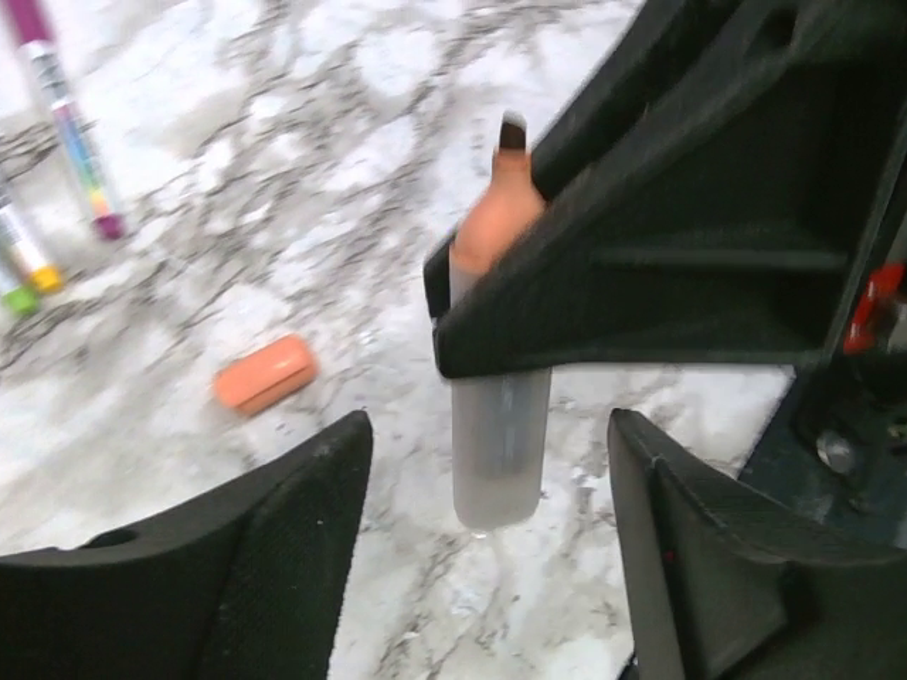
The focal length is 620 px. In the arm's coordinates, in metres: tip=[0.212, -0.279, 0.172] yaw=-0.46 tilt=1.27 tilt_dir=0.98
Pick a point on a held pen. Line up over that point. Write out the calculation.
Held pen: pixel (496, 455)
Where the gripper would land: (490, 424)
Offset right in the picture ≈ 0.001 m
Offset up in the picture ≈ -0.009 m
Picture right, in the arm's axes = (cos(yaw), sin(yaw)) = (cos(-0.46), sin(-0.46)) = (0.896, -0.444)
Picture up, in the arm's axes = (-sin(yaw), cos(yaw)) = (0.444, 0.896)
Move = offset right × picture right + offset up × picture up = 0.001 × (0.896, -0.444) + (-0.009) × (0.444, 0.896) = (-0.003, -0.009) m
Goal = tip + move = (0.212, -0.279) + (-0.003, -0.009) = (0.209, -0.288) m
Distance to move = √((-0.003)² + (-0.009)²) = 0.009 m
Lined up before the move (within 0.02 m)? 0.009 < 0.02, so yes
